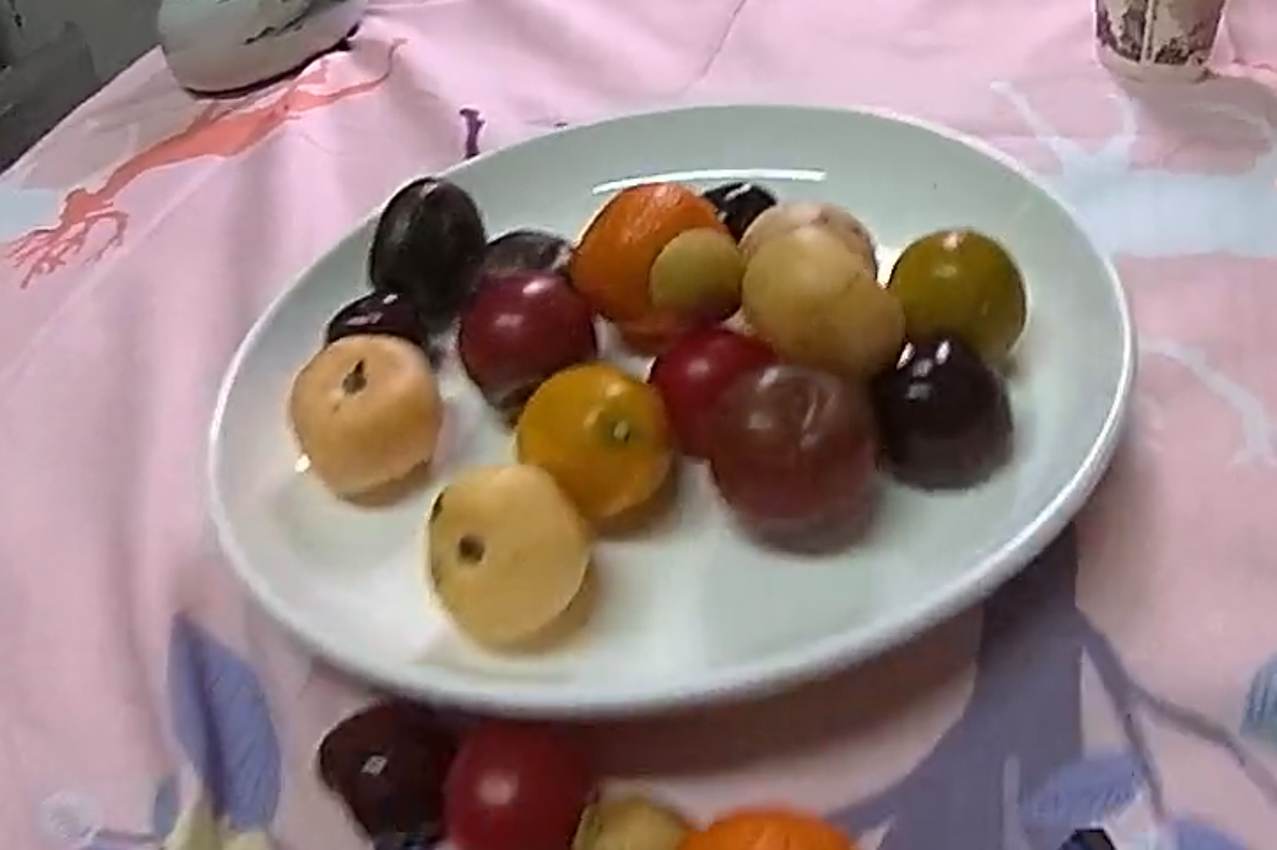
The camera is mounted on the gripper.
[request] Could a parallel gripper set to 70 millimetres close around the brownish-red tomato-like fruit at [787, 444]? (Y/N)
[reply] Y
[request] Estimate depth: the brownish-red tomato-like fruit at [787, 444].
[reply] The camera is 238 millimetres from the brownish-red tomato-like fruit at [787, 444].
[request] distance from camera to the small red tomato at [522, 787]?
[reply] About 207 millimetres.
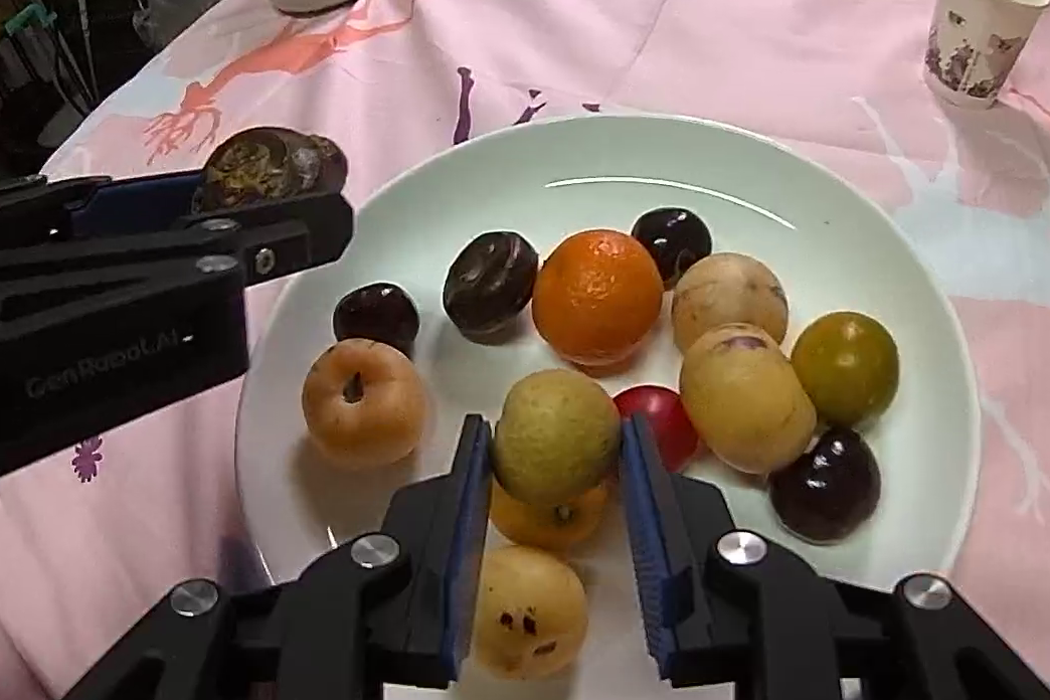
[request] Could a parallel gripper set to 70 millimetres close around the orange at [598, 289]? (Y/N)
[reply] Y
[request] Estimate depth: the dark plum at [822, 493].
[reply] The camera is 162 millimetres from the dark plum at [822, 493].
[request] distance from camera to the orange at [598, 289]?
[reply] About 199 millimetres.
